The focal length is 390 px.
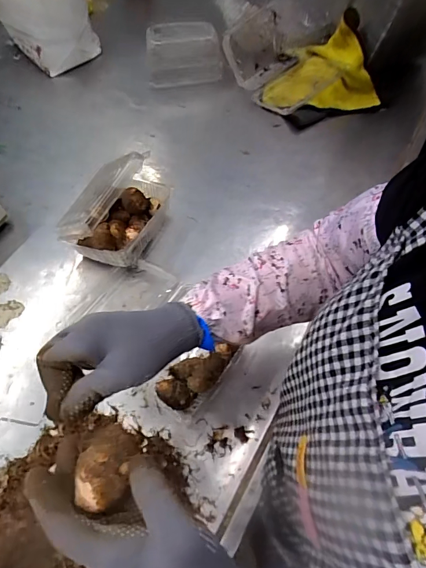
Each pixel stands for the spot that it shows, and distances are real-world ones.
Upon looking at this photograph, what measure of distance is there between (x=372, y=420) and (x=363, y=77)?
0.748 meters

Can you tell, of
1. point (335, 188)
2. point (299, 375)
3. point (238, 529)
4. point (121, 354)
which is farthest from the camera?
point (335, 188)

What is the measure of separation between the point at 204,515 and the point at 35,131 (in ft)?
2.525

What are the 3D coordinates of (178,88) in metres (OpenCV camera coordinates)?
(-0.077, -0.436, 0.845)

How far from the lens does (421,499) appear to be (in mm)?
208

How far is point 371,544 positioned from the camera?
0.222 m

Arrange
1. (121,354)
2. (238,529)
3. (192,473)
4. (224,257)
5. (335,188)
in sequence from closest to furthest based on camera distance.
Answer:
1. (121,354)
2. (238,529)
3. (192,473)
4. (224,257)
5. (335,188)

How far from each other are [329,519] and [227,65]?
0.831m

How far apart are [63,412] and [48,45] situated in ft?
2.873

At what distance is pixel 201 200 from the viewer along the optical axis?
70.8 cm

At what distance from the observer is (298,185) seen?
2.404 ft

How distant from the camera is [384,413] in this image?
9.63 inches

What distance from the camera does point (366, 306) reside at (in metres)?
0.270

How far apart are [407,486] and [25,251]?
0.660 metres

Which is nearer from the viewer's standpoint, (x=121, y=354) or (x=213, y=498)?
(x=121, y=354)

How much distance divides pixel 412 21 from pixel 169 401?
800 mm

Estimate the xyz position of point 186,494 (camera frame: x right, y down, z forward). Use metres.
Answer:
(-0.034, 0.265, 0.492)

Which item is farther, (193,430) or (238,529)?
(193,430)

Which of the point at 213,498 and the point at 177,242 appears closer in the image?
the point at 213,498

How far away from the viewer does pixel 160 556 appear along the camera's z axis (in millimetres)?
243

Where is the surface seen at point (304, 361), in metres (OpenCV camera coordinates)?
(0.078, 0.065, 0.331)

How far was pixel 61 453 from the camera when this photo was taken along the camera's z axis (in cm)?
28.0

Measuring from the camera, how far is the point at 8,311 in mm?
612
